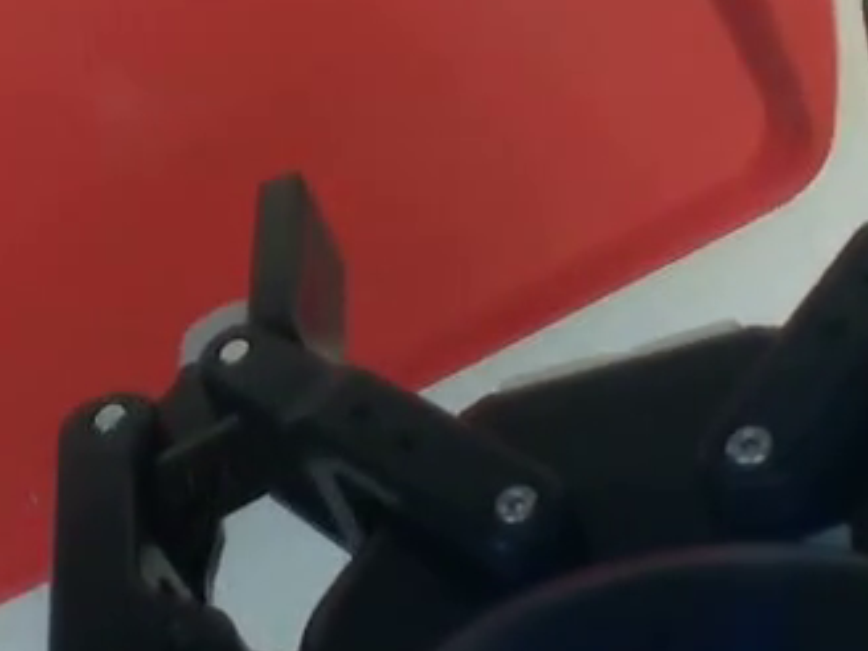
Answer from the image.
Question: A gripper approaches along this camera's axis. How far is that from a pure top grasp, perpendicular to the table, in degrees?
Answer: 36

